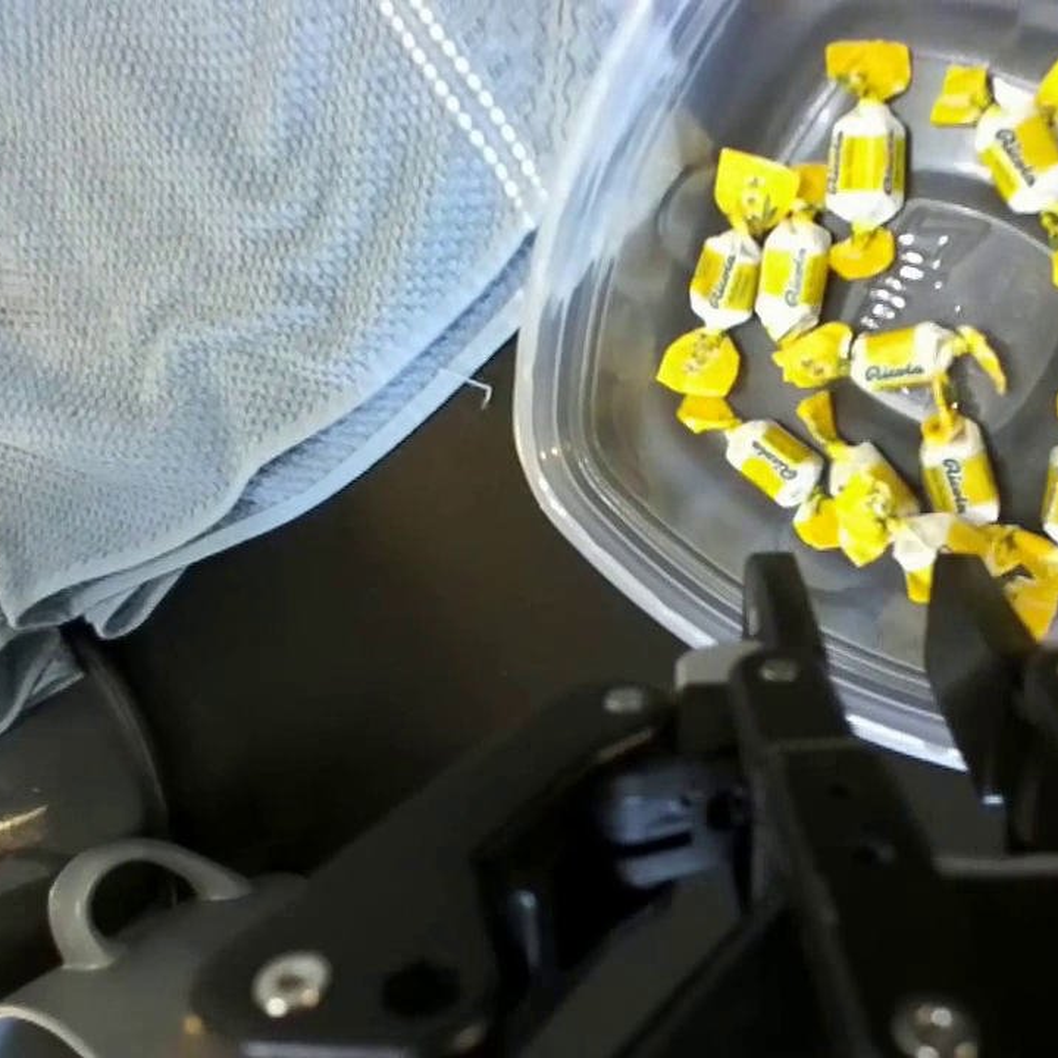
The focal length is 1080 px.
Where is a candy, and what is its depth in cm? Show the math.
Position in the image: (870, 63)
Opposite edges: (829, 159), (906, 160)
Size in pixels = sqrt((906 - 829)^2 + (160 - 159)^2) = 77 px
Actual size ≈ 1.8 cm
Depth = focal length * actual size / size in pixels = 1080 * 1.8 / 77 = 25.2 cm
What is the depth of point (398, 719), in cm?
37.6
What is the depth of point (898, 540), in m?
0.263
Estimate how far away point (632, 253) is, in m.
0.276
